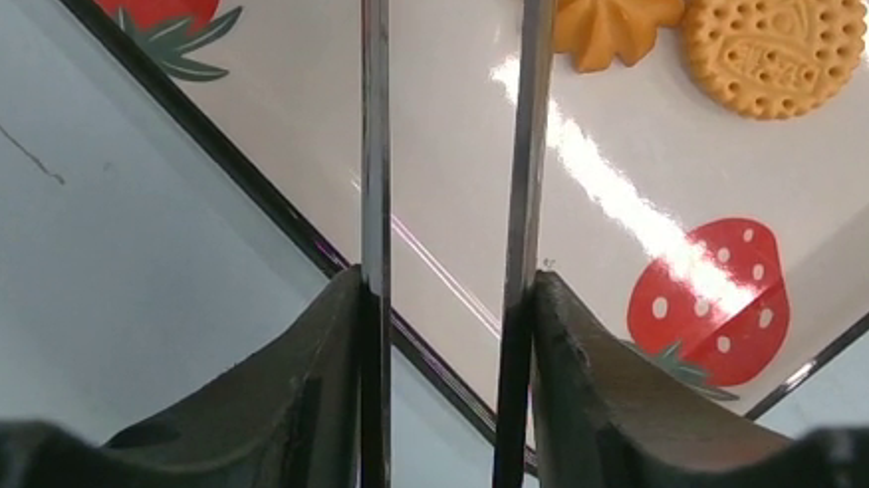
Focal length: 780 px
Operator: If the flower-shaped orange cookie at [618, 0] is the target, is a rightward correction in the camera view the wrong move?
Robot: no
Operator: Exchanging the round orange cookie at [776, 14] with the flower-shaped orange cookie at [618, 0], does the round orange cookie at [776, 14] travel toward the image's left or right side?
Robot: left
